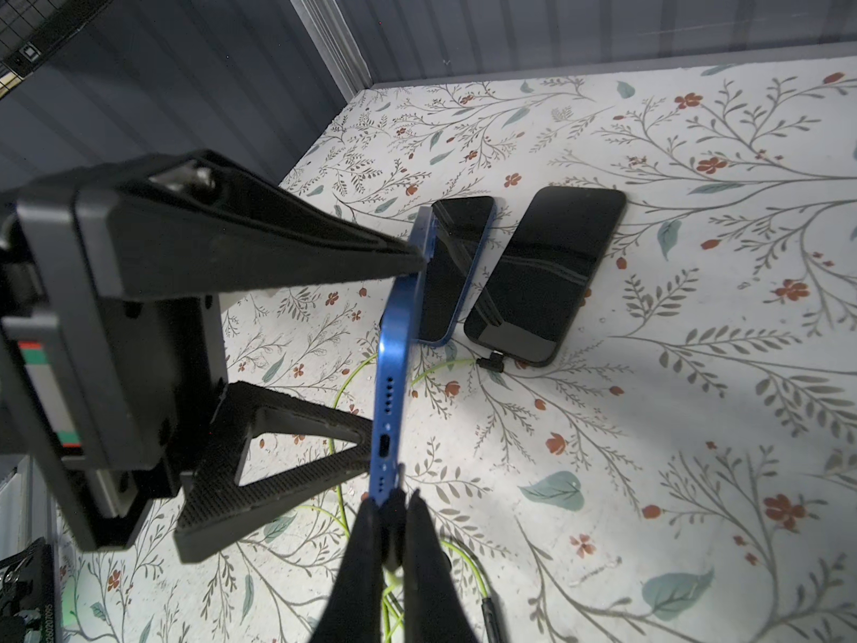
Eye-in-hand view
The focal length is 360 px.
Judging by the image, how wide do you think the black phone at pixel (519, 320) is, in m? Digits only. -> 0.070
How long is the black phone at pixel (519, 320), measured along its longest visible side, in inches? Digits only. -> 5.8
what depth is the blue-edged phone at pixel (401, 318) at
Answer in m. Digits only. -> 0.089
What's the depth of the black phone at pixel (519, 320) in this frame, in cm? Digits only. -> 26.4
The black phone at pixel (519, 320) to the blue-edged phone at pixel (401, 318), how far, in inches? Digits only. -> 7.7
